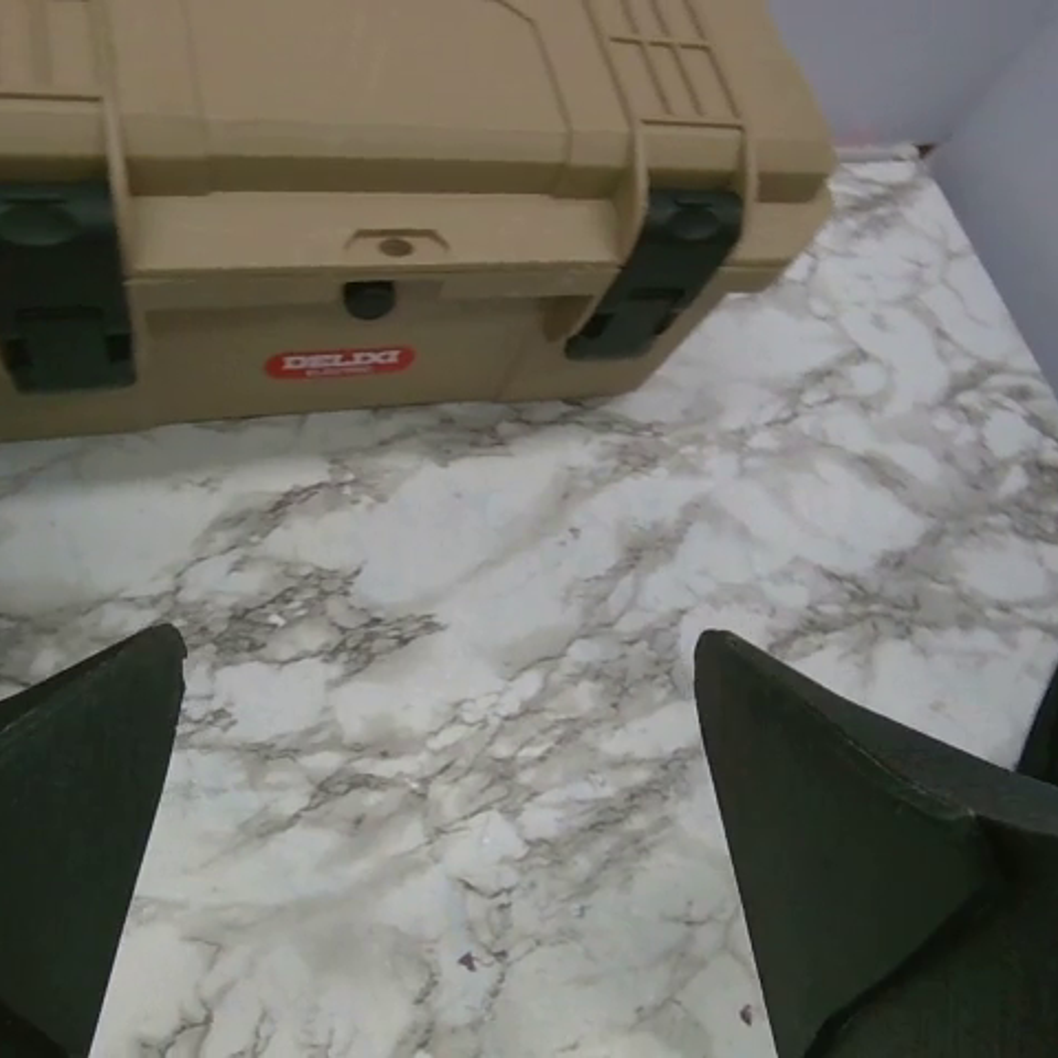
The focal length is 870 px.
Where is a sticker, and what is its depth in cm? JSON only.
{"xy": [340, 362], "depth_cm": 45.1}
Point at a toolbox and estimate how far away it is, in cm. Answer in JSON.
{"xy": [95, 214], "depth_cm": 29.1}
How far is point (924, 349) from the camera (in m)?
0.677
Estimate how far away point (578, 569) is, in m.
0.519
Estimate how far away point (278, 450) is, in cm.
49.7
